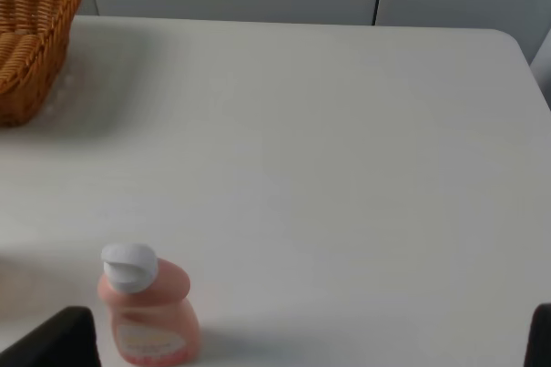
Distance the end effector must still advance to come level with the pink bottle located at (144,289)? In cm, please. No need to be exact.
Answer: 17 cm
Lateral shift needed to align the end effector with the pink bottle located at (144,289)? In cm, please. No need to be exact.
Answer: 8 cm to the left
